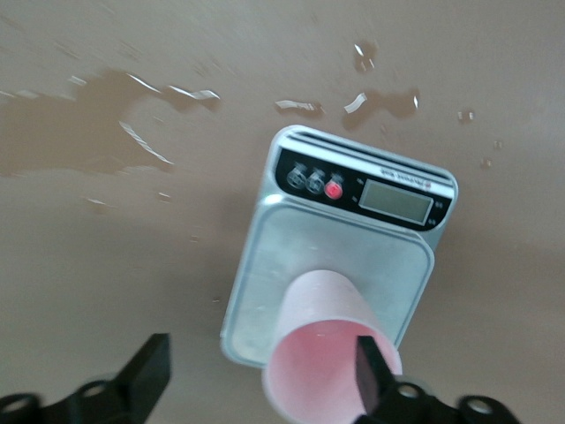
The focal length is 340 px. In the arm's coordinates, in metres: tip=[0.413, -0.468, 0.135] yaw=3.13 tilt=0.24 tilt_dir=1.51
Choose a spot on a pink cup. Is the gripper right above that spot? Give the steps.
Pink cup: pixel (295, 384)
Where the gripper would land: (272, 253)
Gap right in the image ≈ 0.015 m
Gap up in the image ≈ -0.049 m
Image right, in the arm's axes = (cos(yaw), sin(yaw)) = (cos(3.13), sin(3.13)) = (-1.000, 0.012)
Image up, in the arm's axes = (-sin(yaw), cos(yaw)) = (-0.012, -1.000)
Move = gap right × image right + gap up × image up = 0.015 × (-1.000, 0.012) + (-0.049) × (-0.012, -1.000) = (-0.014, 0.049) m
New position = tip + move = (0.413, -0.468) + (-0.014, 0.049) = (0.399, -0.419) m
Distance to move = √((-0.014)² + 0.049²) = 0.051 m
Lined up (within 0.02 m)? 0.051 ≥ 0.02, so no
